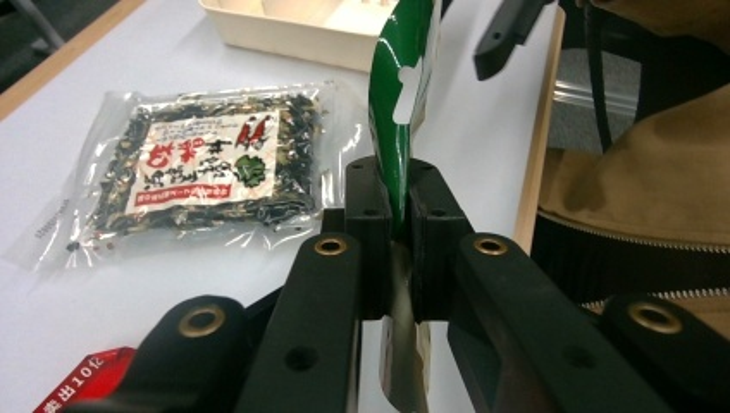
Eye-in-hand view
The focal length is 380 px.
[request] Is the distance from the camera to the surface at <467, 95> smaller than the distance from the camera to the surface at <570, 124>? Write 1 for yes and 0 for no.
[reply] 1
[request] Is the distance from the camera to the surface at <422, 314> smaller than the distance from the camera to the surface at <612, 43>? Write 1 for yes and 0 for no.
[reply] 1
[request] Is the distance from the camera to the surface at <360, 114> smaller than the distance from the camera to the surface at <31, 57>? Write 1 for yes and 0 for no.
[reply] 1
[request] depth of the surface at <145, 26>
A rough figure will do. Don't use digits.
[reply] Four hundred sixty millimetres.
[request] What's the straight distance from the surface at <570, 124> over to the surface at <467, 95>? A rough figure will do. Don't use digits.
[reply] One thousand forty-one millimetres.
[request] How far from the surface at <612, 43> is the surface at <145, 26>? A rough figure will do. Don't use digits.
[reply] Five hundred forty-two millimetres.
